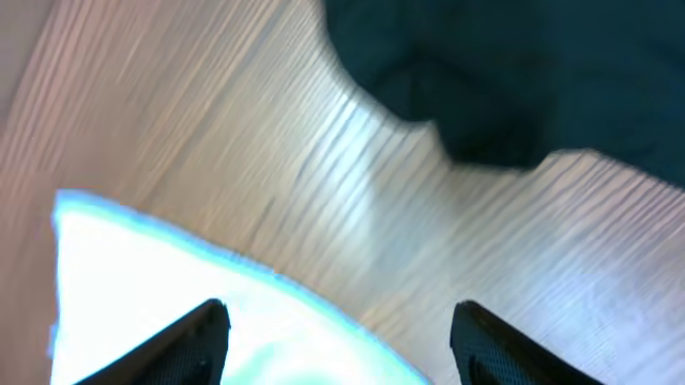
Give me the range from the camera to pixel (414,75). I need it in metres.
It's about 0.238 m away.
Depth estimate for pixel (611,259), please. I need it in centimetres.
Its depth is about 24.3 cm.
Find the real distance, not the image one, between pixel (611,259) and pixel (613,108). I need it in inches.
They're about 4.1 in apart.
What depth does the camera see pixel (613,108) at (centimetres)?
Maybe 22.0 cm.
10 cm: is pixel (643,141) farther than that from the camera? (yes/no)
Yes
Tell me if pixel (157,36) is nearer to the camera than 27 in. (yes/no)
Yes
